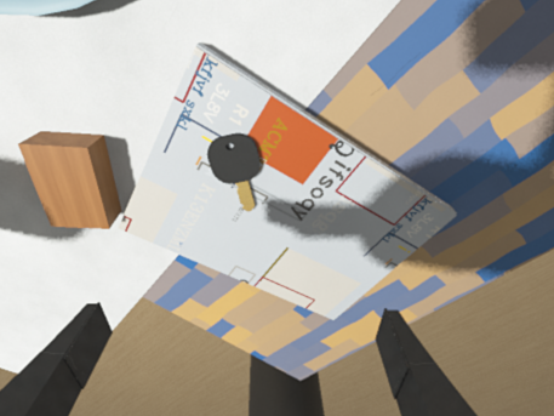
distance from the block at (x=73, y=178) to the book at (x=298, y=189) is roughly 12.1 cm
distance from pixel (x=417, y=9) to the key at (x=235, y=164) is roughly 10.7 cm
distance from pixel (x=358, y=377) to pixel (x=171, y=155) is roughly 230.1 cm
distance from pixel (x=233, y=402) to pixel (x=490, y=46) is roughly 257.5 cm
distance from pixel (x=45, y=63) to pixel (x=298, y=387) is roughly 36.5 cm
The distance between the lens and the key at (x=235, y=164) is 16.2 cm.
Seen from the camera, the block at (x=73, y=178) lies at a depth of 15.5 cm.
